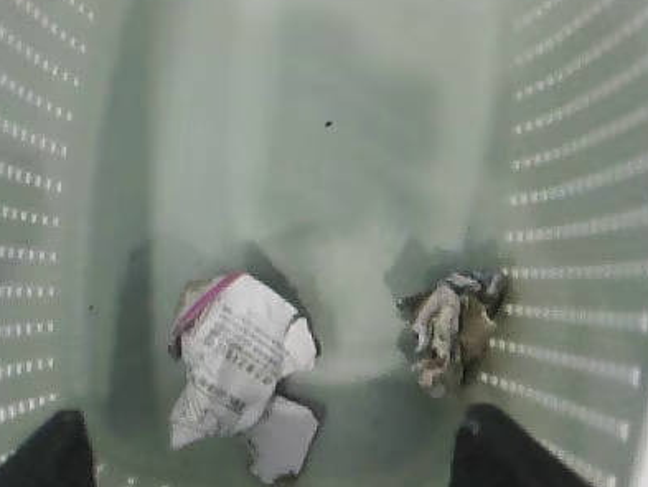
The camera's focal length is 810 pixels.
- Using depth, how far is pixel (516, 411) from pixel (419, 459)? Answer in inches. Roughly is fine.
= 2
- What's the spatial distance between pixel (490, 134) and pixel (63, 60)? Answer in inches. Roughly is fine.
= 5
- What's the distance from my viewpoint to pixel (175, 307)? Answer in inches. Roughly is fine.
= 10
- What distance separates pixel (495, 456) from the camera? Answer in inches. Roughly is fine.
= 4
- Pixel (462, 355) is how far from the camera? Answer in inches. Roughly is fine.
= 9
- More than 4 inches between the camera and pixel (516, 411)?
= yep
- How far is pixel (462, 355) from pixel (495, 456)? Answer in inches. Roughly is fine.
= 5
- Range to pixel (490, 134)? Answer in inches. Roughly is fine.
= 10
